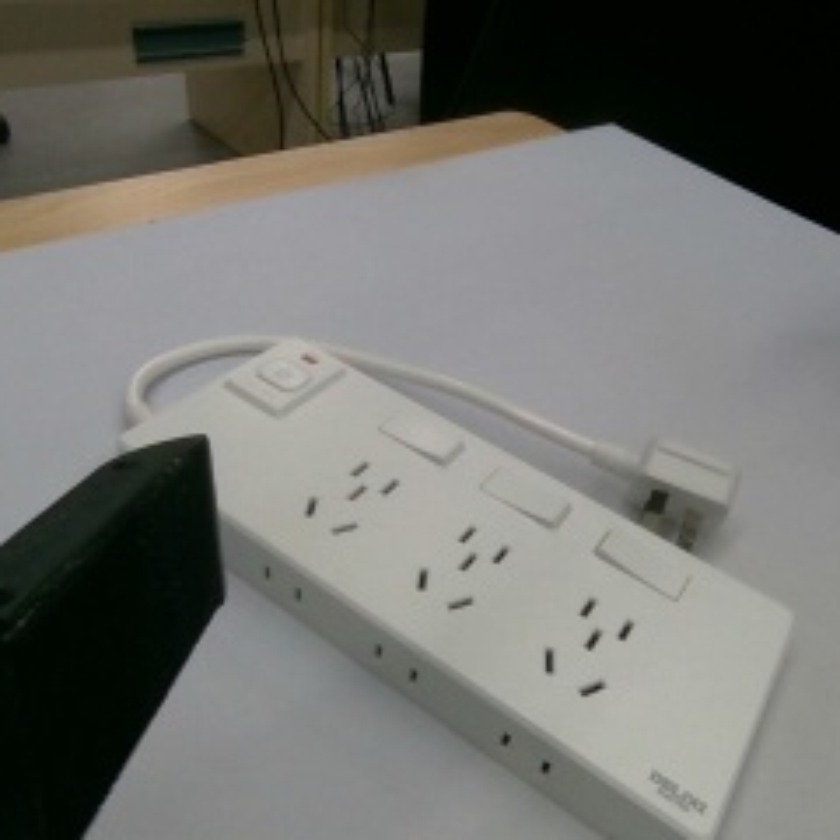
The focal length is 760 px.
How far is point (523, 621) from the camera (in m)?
0.22
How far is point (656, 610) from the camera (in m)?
0.23
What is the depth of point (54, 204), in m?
0.44
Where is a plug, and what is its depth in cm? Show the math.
Position in the image: (691, 481)
Edge pixels: (638, 472), (722, 514)
Size in the image = √((722 − 638)² + (514 − 472)²) = 94 px
Actual size ≈ 3.3 cm
Depth = focal length × actual size ÷ size in the image = 760 × 3.3 ÷ 94 = 26.7 cm
